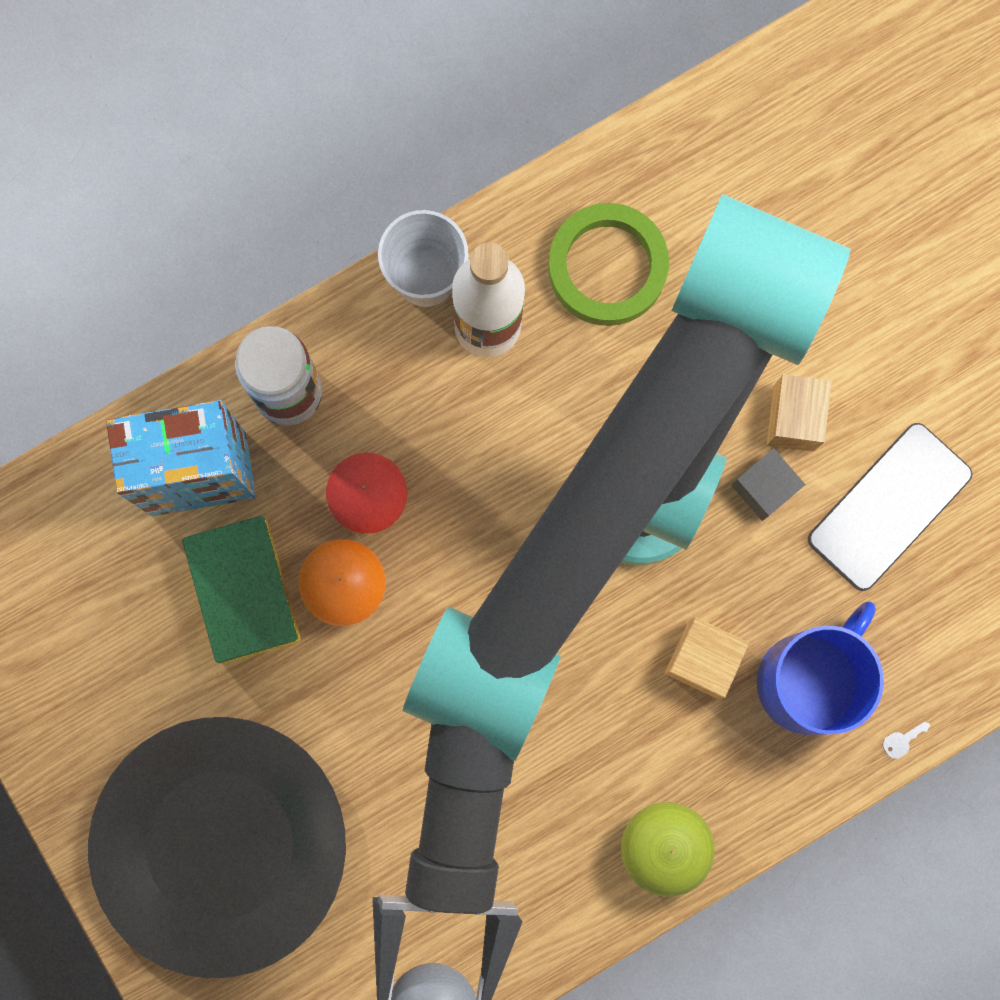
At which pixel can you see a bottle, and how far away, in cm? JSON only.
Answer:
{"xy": [488, 302], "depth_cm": 154.2}

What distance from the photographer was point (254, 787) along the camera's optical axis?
1656 millimetres

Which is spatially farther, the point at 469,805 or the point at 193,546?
the point at 193,546

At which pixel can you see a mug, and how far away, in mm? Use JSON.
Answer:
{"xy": [823, 677], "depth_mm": 1674}

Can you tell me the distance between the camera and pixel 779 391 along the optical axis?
166.2 cm

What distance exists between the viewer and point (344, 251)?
266.5cm

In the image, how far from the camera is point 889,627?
1684 mm

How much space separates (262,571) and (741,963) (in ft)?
3.891

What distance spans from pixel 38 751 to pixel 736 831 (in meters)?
0.611

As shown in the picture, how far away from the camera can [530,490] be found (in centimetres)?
169.5

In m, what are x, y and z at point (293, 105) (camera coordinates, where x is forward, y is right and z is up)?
(2.690, -0.291, 0.556)

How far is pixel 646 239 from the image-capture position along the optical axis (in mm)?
1700

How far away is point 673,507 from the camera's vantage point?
1495 mm

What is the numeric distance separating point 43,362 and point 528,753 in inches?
49.01

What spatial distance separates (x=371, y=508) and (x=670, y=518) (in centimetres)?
27.6

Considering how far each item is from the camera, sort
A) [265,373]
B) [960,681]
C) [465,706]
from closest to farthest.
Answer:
[465,706], [265,373], [960,681]

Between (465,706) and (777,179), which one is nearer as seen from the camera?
(465,706)

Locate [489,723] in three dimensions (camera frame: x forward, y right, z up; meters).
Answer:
(1.337, -0.007, -0.156)

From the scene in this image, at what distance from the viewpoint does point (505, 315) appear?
1.567m
